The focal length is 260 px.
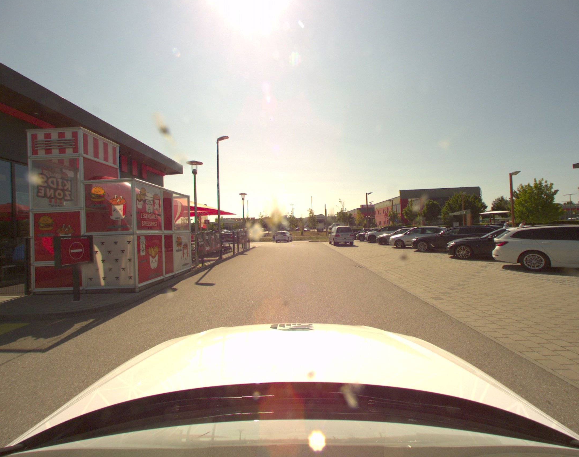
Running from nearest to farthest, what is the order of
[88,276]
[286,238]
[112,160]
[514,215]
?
[88,276], [112,160], [514,215], [286,238]

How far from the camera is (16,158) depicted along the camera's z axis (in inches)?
371

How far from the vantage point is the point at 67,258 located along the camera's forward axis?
5897mm

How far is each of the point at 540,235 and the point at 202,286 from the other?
34.4 ft

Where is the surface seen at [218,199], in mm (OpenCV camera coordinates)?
(-3497, -1423, 12616)

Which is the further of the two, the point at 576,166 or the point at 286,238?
the point at 576,166

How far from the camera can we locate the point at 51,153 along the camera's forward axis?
5.92 m

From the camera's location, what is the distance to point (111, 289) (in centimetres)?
592

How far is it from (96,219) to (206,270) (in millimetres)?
3983

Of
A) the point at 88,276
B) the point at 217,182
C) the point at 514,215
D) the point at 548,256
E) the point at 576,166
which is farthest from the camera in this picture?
the point at 576,166

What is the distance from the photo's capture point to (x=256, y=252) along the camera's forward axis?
55.1 feet

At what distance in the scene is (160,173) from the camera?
63.6ft

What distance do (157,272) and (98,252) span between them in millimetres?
1368

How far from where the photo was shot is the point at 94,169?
20.3ft

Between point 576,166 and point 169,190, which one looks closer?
point 169,190

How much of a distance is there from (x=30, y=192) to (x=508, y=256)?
13.6 meters

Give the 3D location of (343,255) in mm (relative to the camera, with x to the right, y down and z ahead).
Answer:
(3041, 1507, 14628)

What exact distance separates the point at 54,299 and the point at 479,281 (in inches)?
402

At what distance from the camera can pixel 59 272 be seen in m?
5.90

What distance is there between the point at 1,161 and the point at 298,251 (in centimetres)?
1403

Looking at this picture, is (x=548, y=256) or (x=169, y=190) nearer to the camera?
(x=169, y=190)

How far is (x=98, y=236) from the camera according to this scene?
5851 mm

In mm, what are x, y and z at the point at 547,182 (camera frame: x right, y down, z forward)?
(21520, -3808, 21720)
